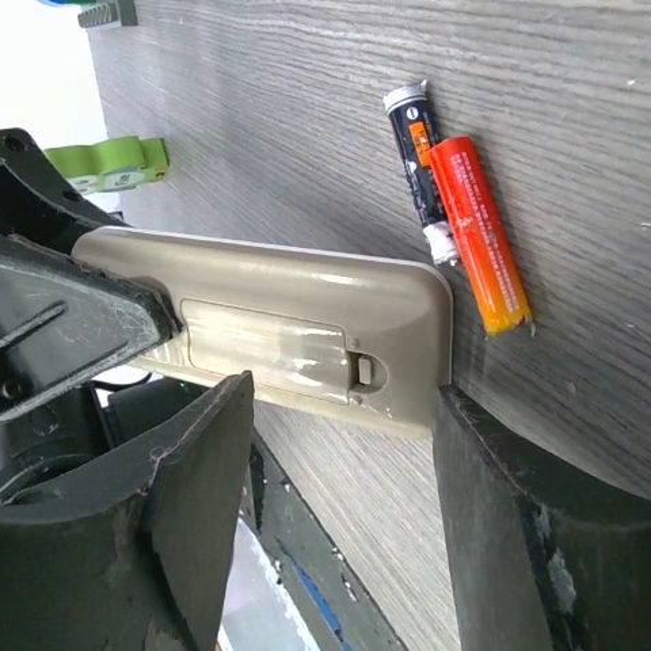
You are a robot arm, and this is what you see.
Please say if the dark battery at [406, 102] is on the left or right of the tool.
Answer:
right
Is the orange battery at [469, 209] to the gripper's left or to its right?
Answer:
right
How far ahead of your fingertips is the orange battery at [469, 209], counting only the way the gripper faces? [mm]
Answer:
17mm
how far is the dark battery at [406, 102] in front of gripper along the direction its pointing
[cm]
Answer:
4.4cm
